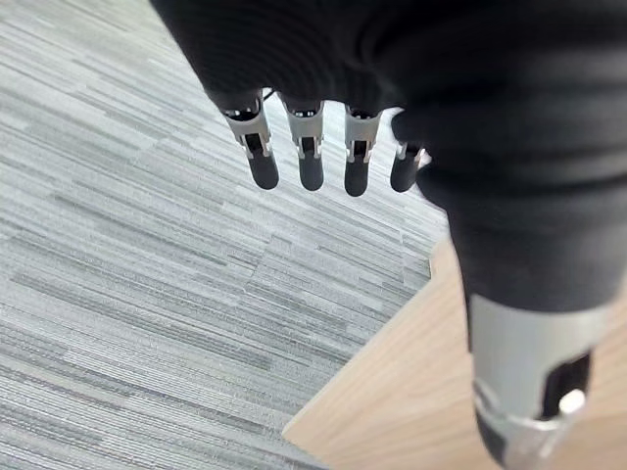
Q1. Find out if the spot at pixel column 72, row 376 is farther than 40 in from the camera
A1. no

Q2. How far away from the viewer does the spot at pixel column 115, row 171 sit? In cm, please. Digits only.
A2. 75.7

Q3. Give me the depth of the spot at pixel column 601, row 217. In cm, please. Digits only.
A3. 5.0

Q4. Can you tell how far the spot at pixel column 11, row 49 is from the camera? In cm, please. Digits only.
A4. 90.2

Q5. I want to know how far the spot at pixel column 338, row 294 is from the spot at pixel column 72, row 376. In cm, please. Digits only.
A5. 53.6

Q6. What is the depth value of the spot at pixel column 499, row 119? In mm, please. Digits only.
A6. 47

